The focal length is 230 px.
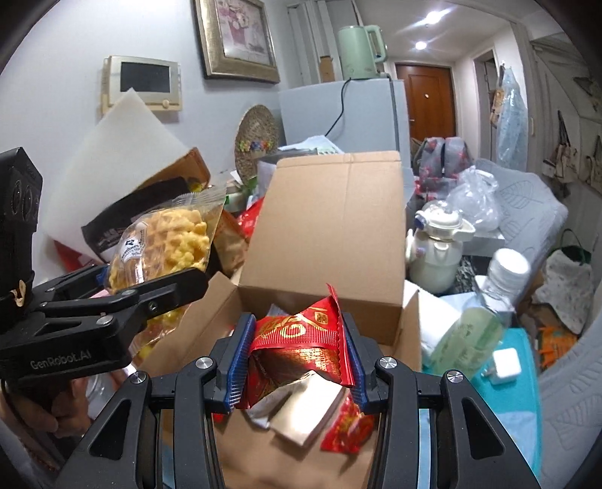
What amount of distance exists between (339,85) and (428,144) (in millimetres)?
427

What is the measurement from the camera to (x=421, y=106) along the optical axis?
8.521 feet

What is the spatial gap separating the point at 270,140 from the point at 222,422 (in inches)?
27.30

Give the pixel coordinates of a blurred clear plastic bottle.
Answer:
(485, 312)

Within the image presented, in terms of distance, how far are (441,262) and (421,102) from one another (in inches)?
143.45

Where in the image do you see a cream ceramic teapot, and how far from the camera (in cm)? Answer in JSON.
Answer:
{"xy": [436, 245], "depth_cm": 31.6}

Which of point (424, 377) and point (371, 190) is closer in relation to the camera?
point (424, 377)

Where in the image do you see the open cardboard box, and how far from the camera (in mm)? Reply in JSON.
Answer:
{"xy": [331, 233], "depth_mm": 316}

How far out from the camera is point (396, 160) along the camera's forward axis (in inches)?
12.86

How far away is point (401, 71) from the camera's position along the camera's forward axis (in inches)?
94.64

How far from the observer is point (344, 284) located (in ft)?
0.933

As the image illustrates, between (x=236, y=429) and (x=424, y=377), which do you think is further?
(x=236, y=429)

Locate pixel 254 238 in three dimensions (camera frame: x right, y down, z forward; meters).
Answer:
(-0.065, -0.029, 0.356)

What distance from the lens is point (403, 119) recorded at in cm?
68.4

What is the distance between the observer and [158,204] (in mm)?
280

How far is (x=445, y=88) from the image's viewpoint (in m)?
2.211

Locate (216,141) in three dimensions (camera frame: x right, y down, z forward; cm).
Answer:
(-25.0, -36.4, 63.5)

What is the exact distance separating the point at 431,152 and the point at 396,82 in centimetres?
37.7

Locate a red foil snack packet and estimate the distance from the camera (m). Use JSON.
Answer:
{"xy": [301, 346], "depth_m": 0.091}

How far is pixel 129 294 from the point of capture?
0.083 metres

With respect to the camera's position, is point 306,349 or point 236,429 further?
point 236,429
